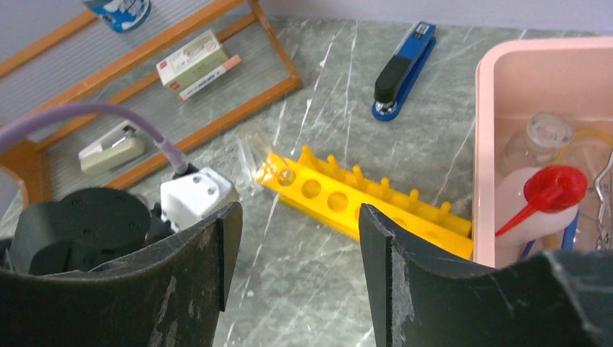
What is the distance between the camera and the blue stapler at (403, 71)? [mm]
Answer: 394 mm.
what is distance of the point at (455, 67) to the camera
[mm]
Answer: 440 mm.
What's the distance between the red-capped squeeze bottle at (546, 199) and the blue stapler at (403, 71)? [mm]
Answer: 229 mm.
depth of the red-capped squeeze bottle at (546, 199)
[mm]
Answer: 228 mm.
